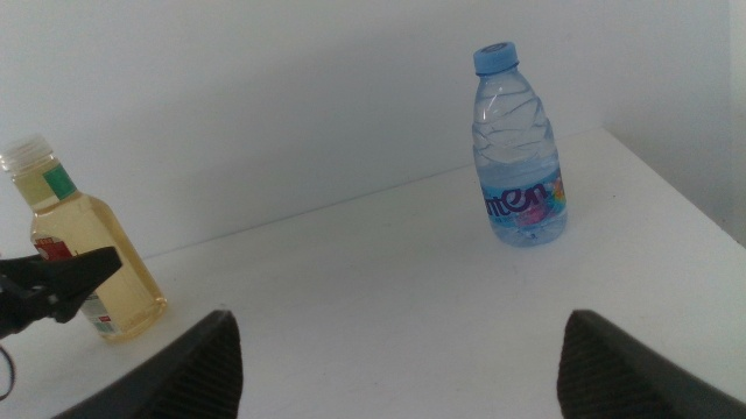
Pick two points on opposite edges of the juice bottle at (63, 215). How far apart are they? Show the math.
Real span ≈ 20.7 cm
Endpoints: (11, 144), (146, 328)
Span in the image = √((146 − 11)² + (328 − 144)²) = 228 px
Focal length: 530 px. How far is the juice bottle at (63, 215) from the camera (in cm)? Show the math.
Depth = focal length × real span / span in the image = 530 × 20.7 / 228 = 48.1 cm
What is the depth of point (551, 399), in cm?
30.1
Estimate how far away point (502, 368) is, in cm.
33.3
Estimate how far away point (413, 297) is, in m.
0.43
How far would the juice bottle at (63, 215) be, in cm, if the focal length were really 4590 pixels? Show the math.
Depth = focal length × real span / span in the image = 4590 × 20.7 / 228 = 416.7 cm
